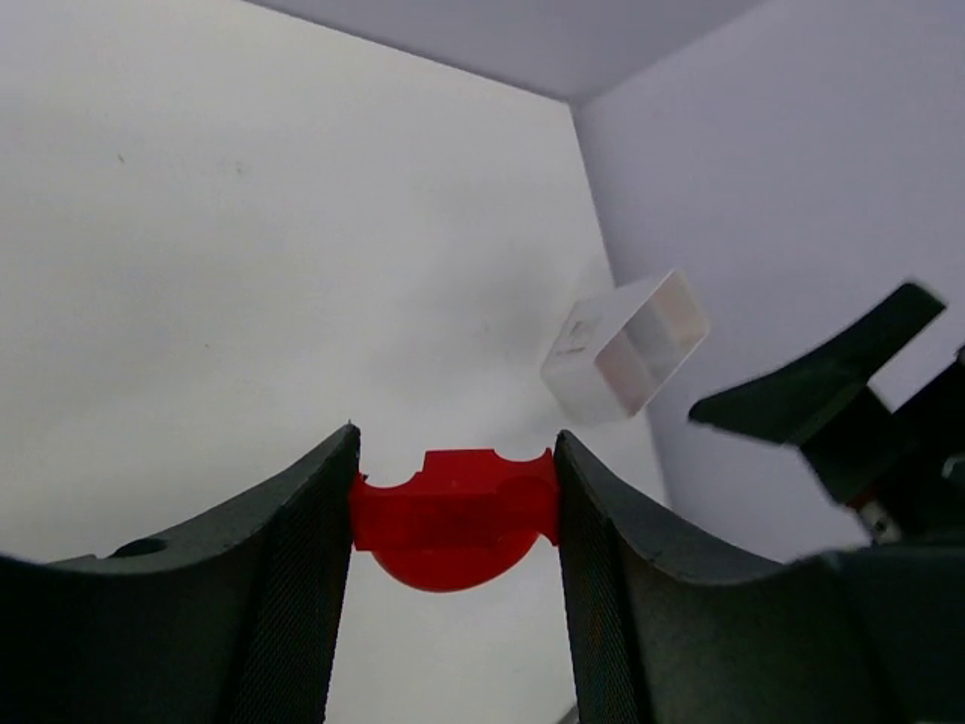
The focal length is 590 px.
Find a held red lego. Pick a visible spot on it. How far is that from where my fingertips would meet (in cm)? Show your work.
Where the fingertips would meet: at (456, 436), depth ≈ 14.9 cm
Held red lego: at (453, 531), depth ≈ 12.7 cm
Forward = object depth - fingertip depth = 12.7 - 14.9 = -2.2 cm
Right of the fingertips ≈ 0.0 cm
Down from the fingertips ≈ 1.8 cm
Distance = sqrt(forward^2 + right^2 + down^2) = sqrt((-2.2)^2 + 0.0^2 + 1.8^2) = 2.8 cm
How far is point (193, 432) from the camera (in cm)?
38.4
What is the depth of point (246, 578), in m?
0.069
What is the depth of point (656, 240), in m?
0.820
